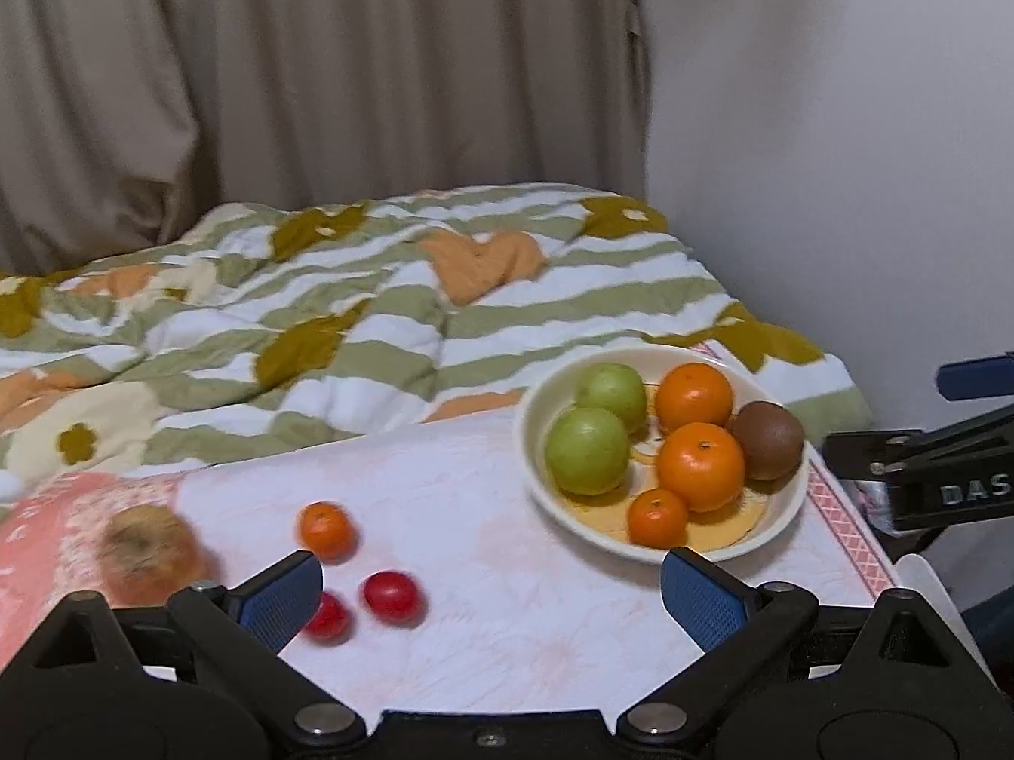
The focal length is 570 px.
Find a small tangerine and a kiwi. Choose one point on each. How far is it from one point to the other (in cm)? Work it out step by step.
Small tangerine: at (326, 530), depth ≈ 32.7 cm
Kiwi: at (767, 439), depth ≈ 33.2 cm
Difference across the image ≈ 28.2 cm
Depth difference = 33.2 − 32.7 = 0.5 cm
Distance = √(difference across the image² + depth difference²) = √(28.2² + 0.5²) = 28.2 cm
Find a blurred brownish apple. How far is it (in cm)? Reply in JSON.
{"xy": [143, 560], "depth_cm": 27.3}
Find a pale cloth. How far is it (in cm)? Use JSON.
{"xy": [494, 507], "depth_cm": 36.5}
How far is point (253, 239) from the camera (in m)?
1.077
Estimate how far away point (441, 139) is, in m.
1.307
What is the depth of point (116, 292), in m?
0.920
